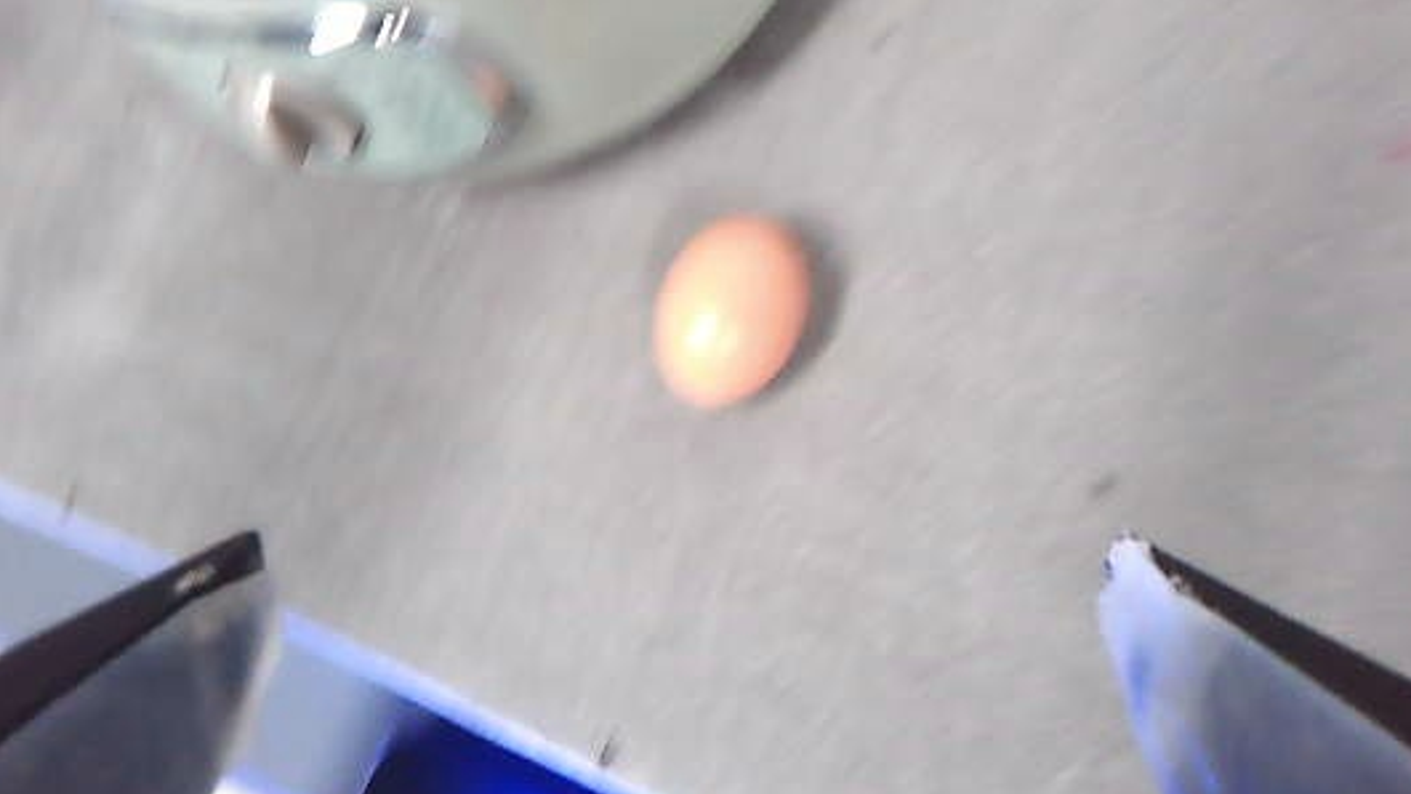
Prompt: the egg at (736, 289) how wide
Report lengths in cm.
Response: 4.5cm

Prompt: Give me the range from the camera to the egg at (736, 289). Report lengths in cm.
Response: 35.0cm

